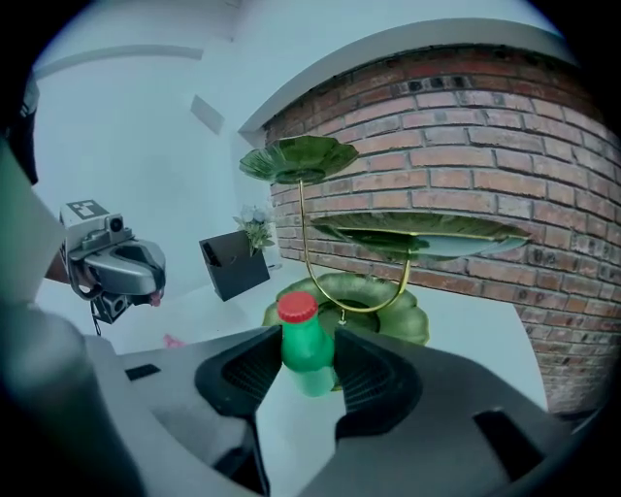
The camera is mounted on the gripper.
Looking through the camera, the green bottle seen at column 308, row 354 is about 7.8cm away.
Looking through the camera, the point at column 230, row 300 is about 35.1cm away.
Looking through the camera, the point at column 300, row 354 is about 7.8cm away.
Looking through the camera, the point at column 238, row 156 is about 61.5cm away.
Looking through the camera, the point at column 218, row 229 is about 64.5cm away.
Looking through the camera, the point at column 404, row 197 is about 37.3cm away.
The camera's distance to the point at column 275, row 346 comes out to 8.3cm.
